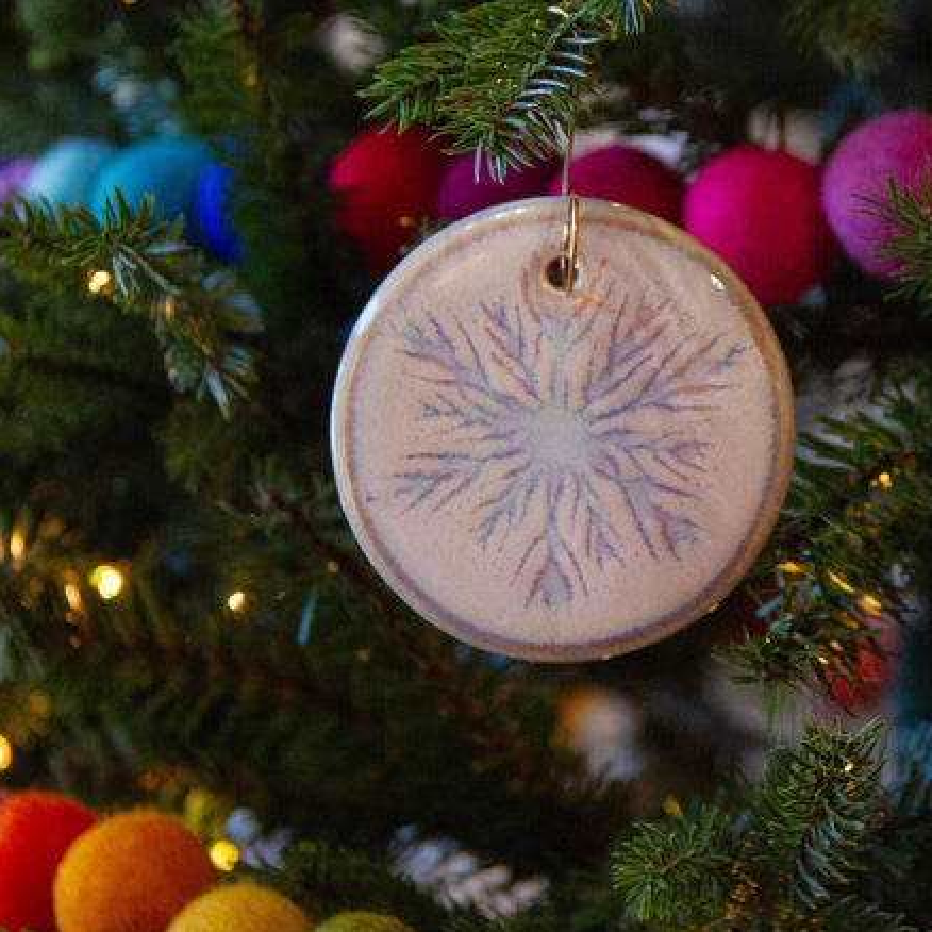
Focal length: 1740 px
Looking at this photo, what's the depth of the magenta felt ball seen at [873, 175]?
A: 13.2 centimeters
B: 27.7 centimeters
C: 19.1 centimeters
B
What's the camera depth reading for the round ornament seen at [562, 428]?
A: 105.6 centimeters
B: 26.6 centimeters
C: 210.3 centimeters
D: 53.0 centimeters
B
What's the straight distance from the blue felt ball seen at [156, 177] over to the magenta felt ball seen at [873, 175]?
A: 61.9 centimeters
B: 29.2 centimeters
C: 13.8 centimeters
C
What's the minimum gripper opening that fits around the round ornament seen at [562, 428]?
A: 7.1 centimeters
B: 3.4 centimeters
A
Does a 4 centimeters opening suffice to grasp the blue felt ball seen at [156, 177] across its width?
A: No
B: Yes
B
